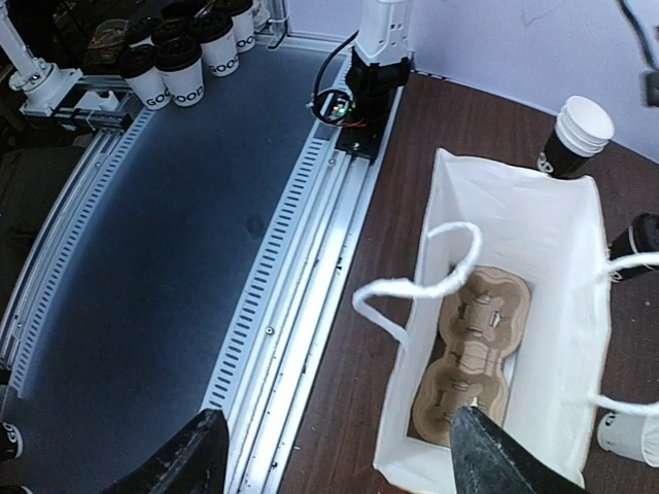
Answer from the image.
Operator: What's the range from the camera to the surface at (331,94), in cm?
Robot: I'd estimate 60.4 cm.
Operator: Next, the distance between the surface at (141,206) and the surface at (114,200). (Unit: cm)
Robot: approx 6.6 cm
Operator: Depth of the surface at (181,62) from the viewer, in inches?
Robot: The depth is 19.7 in.
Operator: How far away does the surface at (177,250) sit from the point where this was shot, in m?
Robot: Somewhere near 0.485 m.
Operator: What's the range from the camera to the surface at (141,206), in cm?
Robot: It's about 51.8 cm away.
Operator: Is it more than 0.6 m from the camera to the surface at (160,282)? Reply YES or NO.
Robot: NO
